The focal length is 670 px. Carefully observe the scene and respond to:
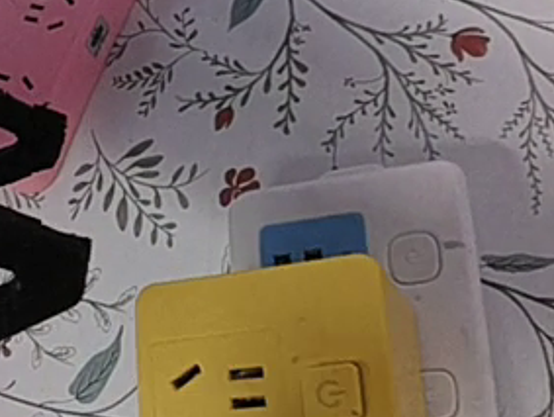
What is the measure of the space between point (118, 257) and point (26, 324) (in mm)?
132

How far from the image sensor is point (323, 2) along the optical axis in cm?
27.0

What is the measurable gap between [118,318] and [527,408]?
0.15 m

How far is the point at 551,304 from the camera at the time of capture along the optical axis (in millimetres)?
207

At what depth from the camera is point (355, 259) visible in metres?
0.14

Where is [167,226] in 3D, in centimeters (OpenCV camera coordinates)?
(-4.3, 0.7, 26.0)

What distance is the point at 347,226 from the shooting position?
0.673 feet

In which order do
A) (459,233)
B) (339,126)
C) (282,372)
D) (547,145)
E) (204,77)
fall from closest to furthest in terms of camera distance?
(282,372)
(459,233)
(547,145)
(339,126)
(204,77)

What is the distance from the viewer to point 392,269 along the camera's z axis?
0.645 ft

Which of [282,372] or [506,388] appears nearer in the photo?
[282,372]

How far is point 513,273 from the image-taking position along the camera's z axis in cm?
21.4

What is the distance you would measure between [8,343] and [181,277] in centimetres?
8.6

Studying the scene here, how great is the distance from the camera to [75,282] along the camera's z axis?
134 millimetres

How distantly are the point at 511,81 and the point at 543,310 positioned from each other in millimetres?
86

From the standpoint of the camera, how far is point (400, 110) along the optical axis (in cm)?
24.4

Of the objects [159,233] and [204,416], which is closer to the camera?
[204,416]

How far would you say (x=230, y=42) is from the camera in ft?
0.91

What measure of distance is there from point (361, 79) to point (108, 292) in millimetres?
130

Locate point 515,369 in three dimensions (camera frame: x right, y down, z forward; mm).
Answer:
(77, 53, 204)

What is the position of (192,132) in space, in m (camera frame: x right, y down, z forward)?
(-0.034, -0.031, 0.269)

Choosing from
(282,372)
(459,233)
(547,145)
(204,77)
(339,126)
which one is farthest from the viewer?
(204,77)

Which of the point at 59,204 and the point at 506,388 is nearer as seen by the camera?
the point at 506,388
